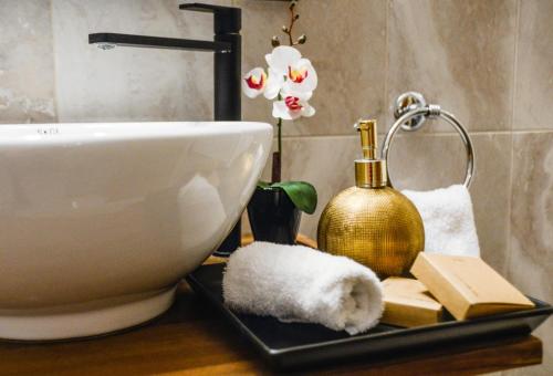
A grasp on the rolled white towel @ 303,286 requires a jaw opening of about 79 millimeters.
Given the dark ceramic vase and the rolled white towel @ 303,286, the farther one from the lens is the dark ceramic vase.
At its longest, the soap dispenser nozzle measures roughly 83 millimeters.
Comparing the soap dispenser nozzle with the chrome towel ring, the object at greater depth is the chrome towel ring.
